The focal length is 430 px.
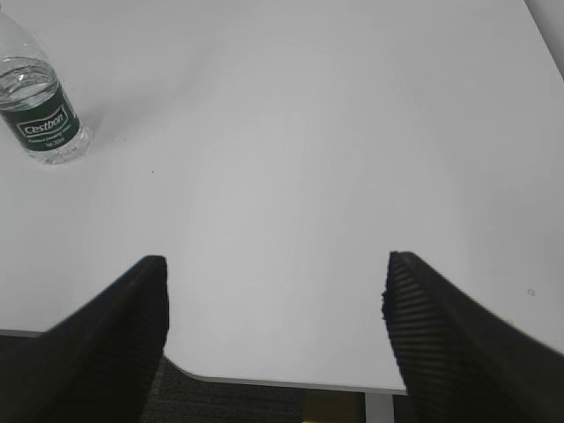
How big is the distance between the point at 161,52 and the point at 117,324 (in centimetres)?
53.1

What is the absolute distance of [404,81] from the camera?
0.532 metres

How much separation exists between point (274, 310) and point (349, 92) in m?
0.284

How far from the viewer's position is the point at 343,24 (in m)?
0.603

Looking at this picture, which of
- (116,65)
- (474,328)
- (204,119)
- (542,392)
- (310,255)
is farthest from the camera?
(116,65)

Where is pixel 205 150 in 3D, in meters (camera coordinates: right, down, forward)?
(-0.084, -0.048, 0.461)

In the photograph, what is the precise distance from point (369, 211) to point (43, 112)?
310mm

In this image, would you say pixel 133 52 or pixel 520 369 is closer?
pixel 520 369

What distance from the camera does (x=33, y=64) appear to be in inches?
14.18

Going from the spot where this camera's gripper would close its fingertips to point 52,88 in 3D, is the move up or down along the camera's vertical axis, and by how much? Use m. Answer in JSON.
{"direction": "up", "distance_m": 0.119}

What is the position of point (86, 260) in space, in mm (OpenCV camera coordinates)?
(-173, 57, 382)

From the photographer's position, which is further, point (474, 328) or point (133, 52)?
point (133, 52)

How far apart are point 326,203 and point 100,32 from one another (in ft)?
1.308

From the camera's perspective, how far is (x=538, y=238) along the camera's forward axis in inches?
15.87

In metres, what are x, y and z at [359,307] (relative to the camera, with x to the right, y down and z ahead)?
(0.062, 0.094, 0.361)

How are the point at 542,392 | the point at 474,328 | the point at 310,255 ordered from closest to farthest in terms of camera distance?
the point at 542,392 < the point at 474,328 < the point at 310,255

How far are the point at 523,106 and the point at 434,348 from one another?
0.506 m

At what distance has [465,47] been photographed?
57.5cm

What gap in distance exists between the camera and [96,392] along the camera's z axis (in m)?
0.076

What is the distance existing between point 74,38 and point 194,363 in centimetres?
46.2

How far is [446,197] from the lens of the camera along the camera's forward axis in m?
0.429

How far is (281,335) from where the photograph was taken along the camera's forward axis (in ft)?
1.135

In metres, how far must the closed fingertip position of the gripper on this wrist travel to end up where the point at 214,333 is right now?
0.246

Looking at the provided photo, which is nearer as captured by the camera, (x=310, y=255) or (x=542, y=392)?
(x=542, y=392)

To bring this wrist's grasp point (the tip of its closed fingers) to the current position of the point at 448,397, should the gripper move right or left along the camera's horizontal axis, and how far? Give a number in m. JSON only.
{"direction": "right", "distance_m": 0.033}

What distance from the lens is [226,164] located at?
0.450 metres

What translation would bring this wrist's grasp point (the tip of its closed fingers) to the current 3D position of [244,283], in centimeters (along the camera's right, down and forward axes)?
(-3.3, 5.0, 25.1)
